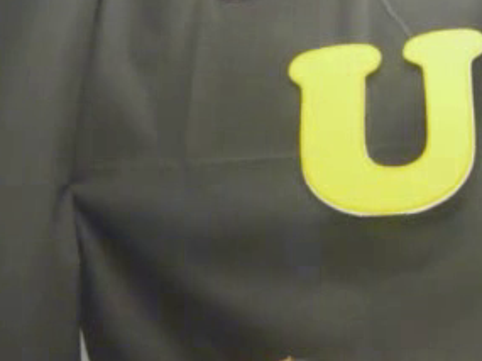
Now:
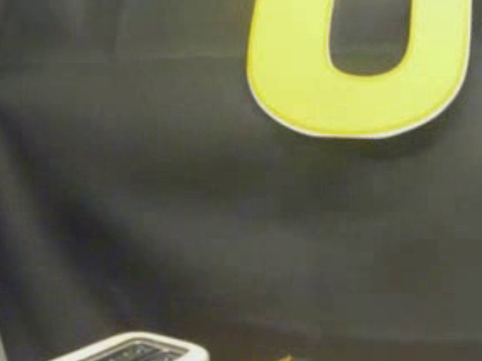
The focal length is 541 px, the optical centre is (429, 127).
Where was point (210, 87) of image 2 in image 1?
[270, 182]
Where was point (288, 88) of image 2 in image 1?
[336, 181]
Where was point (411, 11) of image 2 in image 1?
[427, 111]
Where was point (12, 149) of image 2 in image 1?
[102, 238]
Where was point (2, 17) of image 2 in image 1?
[76, 126]
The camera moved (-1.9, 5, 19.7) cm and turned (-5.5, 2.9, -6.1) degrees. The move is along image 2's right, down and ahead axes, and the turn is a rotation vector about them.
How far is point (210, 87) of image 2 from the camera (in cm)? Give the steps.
In image 1: (270, 182)
Lens distortion: too large to triangulate
Depth by eye ≈ 72.9 cm
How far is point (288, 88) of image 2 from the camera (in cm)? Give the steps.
In image 1: (336, 181)
Lens distortion: too large to triangulate
Depth by eye ≈ 71.5 cm
